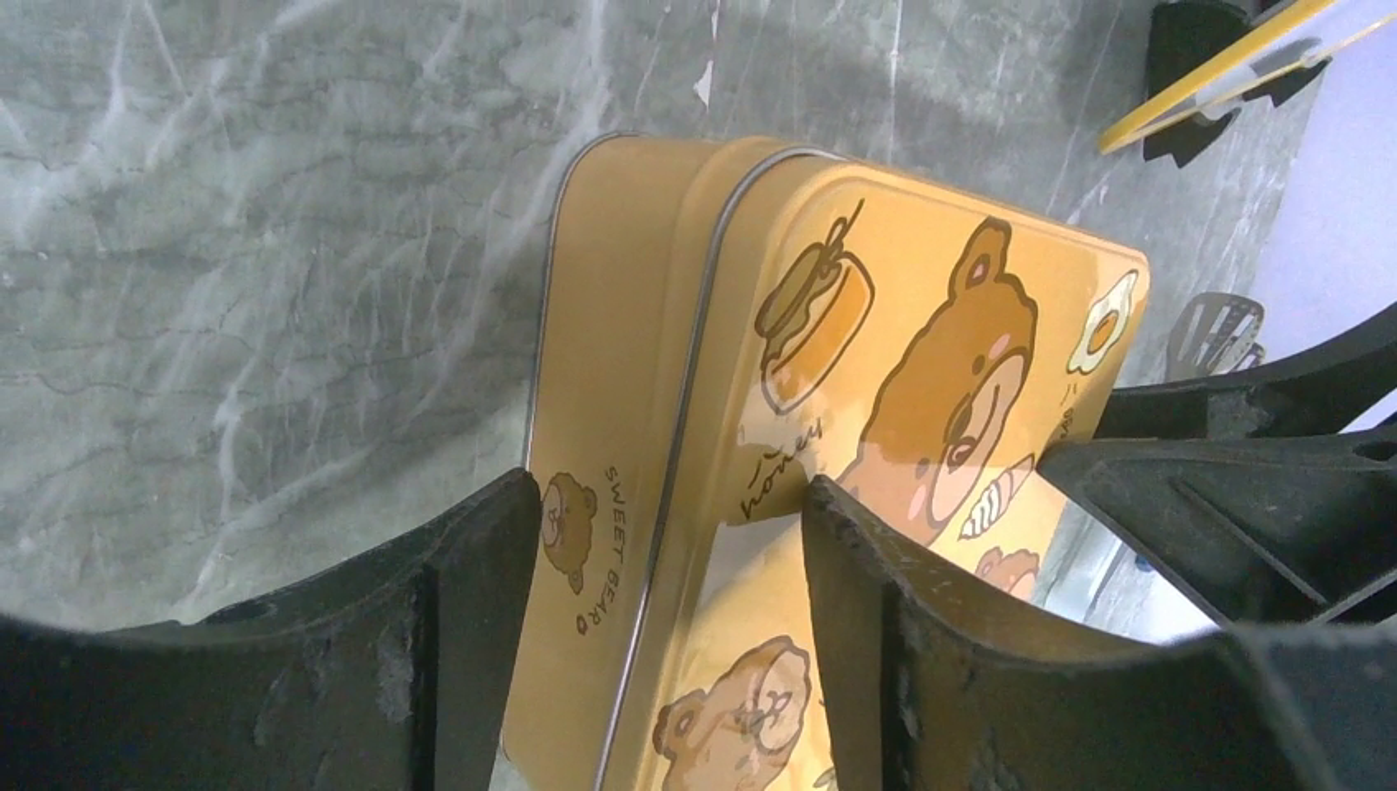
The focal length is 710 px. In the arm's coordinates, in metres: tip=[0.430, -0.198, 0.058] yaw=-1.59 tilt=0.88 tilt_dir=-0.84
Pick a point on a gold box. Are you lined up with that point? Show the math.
Gold box: pixel (817, 317)
Going straight down, the gripper lands at: (667, 483)
Gap right in the image ~ 0.016 m
Gap up in the image ~ 0.037 m
Image right, in the arm's axes = (cos(yaw), sin(yaw)) = (cos(-1.59), sin(-1.59)) = (-0.019, -1.000)
Image up, in the arm's axes = (-sin(yaw), cos(yaw)) = (1.000, -0.019)
Move = gap right * image right + gap up * image up = 0.016 * (-0.019, -1.000) + 0.037 * (1.000, -0.019) = (0.037, -0.017) m
Target = tip + move = (0.430, -0.198) + (0.037, -0.017) = (0.467, -0.215) m
Length of the move = sqrt(0.037**2 + (-0.017)**2) = 0.041 m
Lined up (within 0.02 m)? 0.041 >= 0.02, so no
